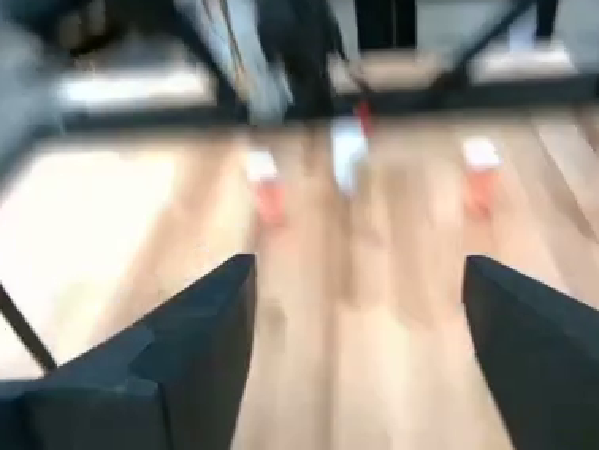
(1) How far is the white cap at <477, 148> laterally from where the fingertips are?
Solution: 5.3 inches to the right
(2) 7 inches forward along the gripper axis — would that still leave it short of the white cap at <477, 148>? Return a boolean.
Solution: true
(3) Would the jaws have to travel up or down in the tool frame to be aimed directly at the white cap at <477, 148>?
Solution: down
